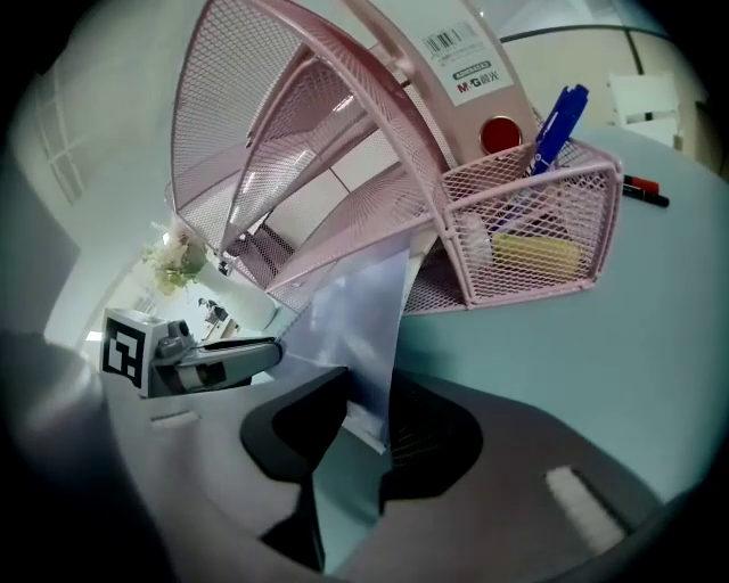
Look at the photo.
Query: Which of the point at (x=224, y=334) or the point at (x=489, y=302) is the shorter distance from the camera?
Result: point at (x=489, y=302)
Query: Which of the point at (x=271, y=347) or the point at (x=463, y=317) is the shorter distance from the camera?
Result: point at (x=463, y=317)
Query: Which of the point at (x=521, y=267) or the point at (x=451, y=335) is the shorter distance from the camera?
Result: point at (x=521, y=267)
Query: Report the depth value at the point at (x=483, y=265). Report lengths in centimeters. Just the number.
Result: 9.9
Query: need distance the point at (x=489, y=302) to the point at (x=483, y=265)
Report lengths in centimeters. Just the number.
Result: 2.6
Query: What's the straight distance from the point at (x=521, y=267) over to the point at (x=224, y=334), in centimeters? Just the number.
Result: 159.2
